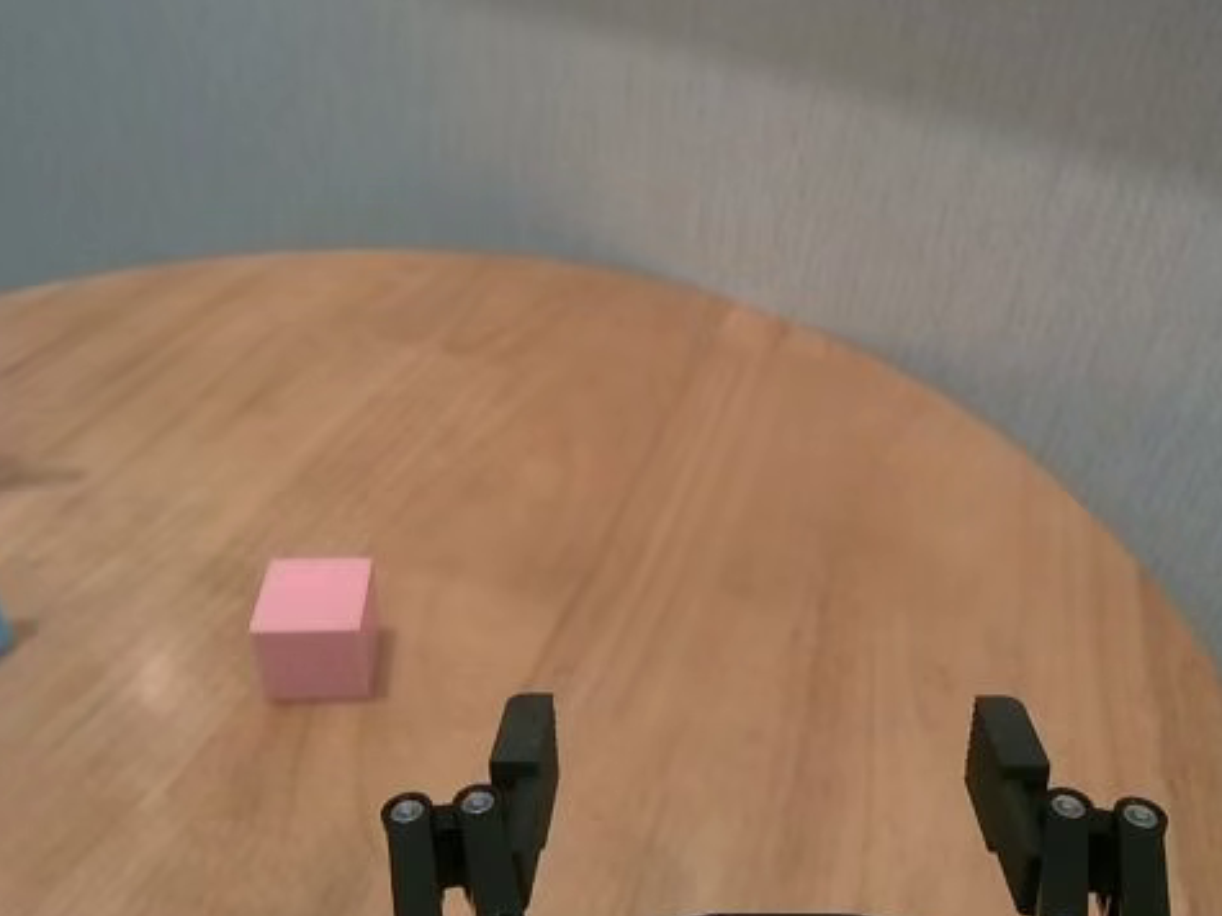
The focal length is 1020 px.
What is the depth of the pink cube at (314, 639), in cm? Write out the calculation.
True size ≈ 4.1 cm
Edges: (312, 558), (317, 699)
Apparent size = √((317 - 312)² + (699 - 558)²) = 141 px
Depth = focal length × true size / apparent size = 1020 × 4.1 / 141 = 29.7 cm
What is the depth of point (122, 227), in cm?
76.8
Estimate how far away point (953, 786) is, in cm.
29.5
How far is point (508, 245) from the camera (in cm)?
58.9
